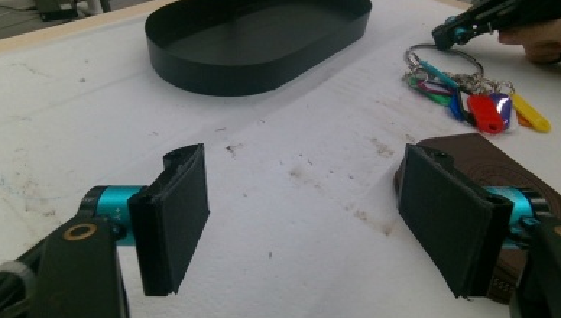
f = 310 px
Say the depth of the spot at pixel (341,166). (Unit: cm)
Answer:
22.7 cm
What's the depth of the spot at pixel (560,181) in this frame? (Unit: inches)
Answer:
9.5 in
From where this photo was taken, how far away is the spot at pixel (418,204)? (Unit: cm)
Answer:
9.7 cm
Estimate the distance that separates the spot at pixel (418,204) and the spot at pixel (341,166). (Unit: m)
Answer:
0.130 m
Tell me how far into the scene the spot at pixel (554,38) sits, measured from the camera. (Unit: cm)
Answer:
34.1 cm
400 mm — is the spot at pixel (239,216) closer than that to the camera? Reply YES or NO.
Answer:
YES
